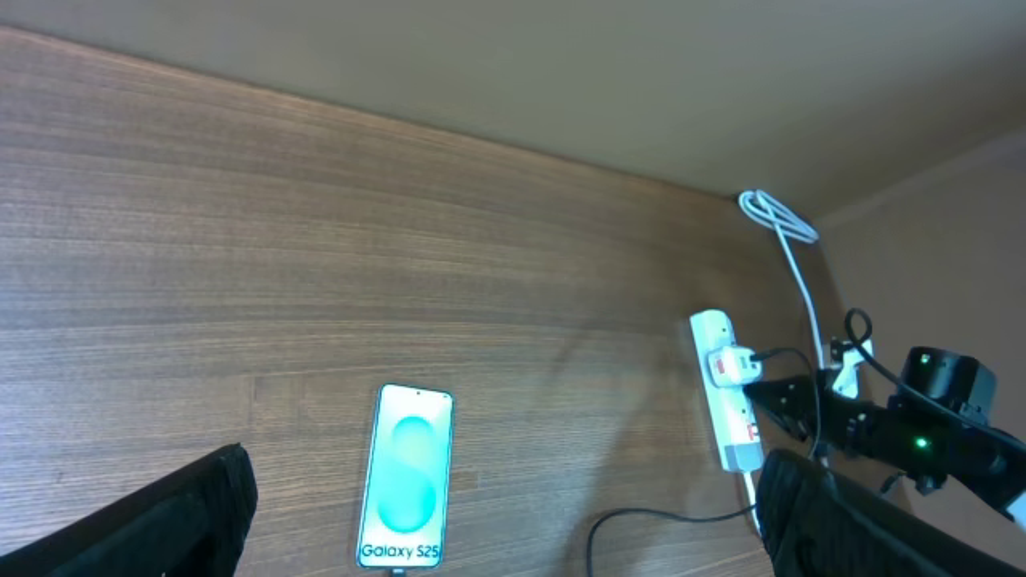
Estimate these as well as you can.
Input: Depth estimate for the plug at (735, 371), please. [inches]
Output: I'd say 24.7 inches.
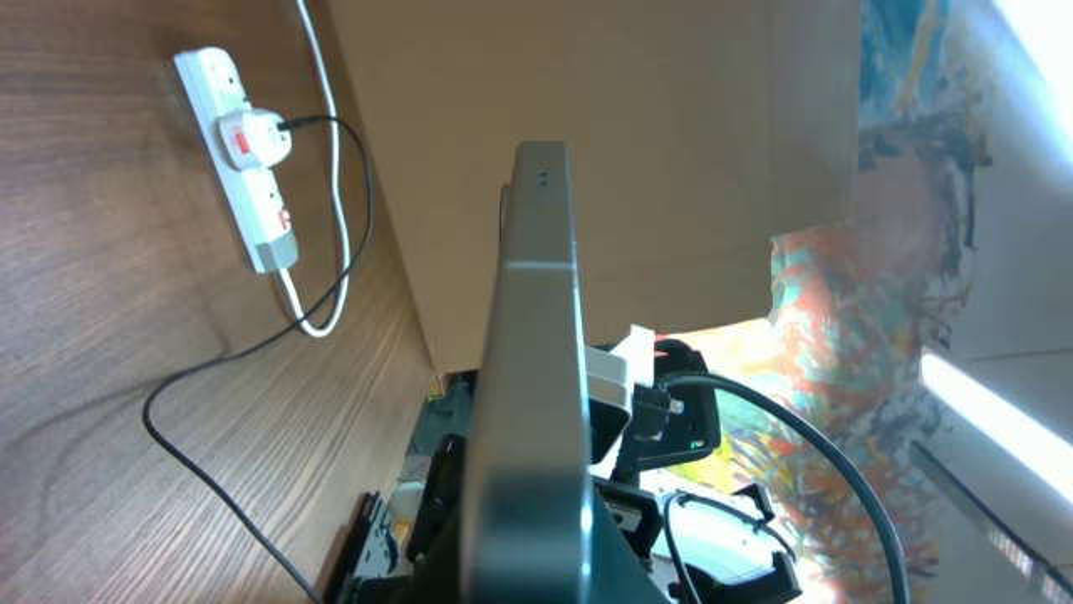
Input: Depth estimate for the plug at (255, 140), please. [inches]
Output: I'd say 18.4 inches.
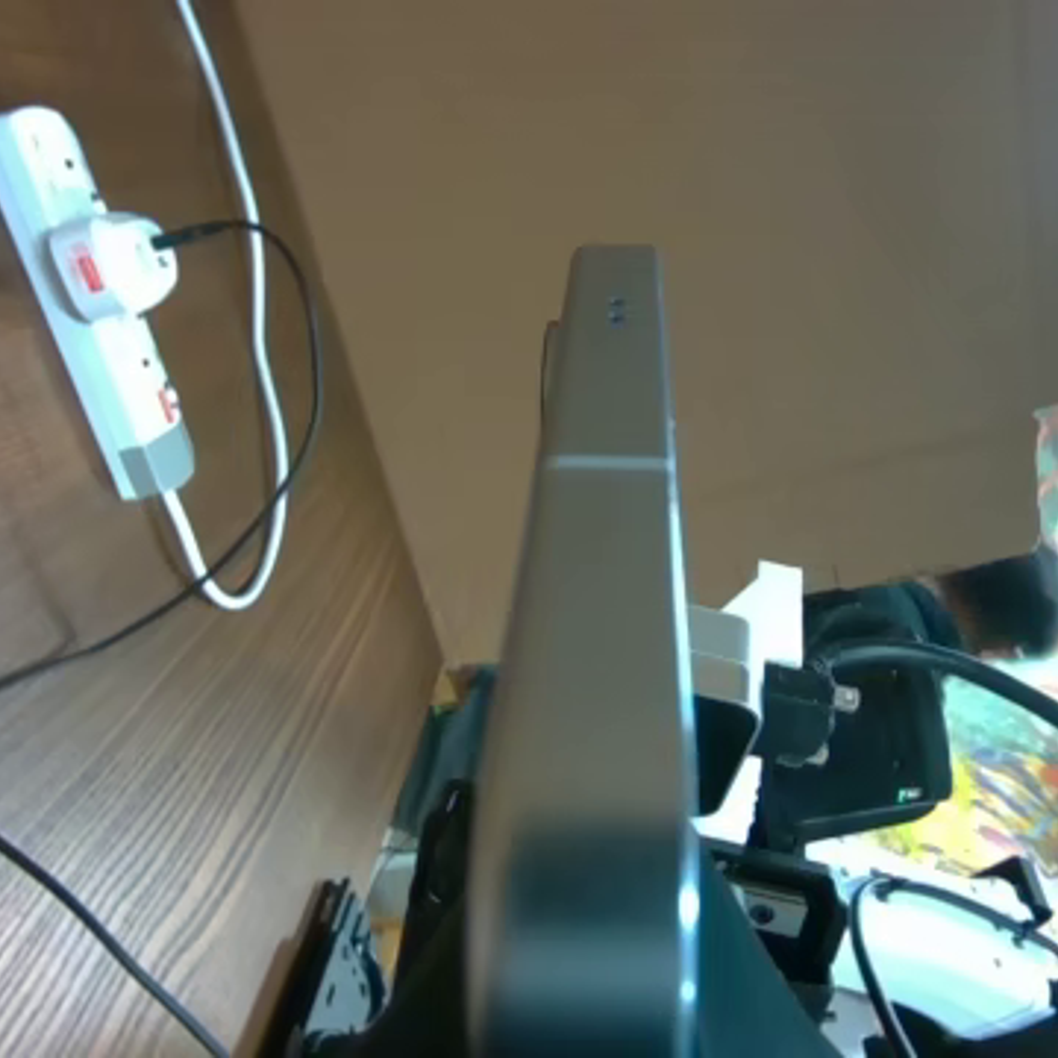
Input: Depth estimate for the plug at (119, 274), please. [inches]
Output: I'd say 18.4 inches.
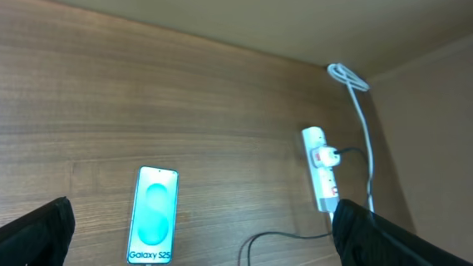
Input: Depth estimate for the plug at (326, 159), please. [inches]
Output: I'd say 24.3 inches.
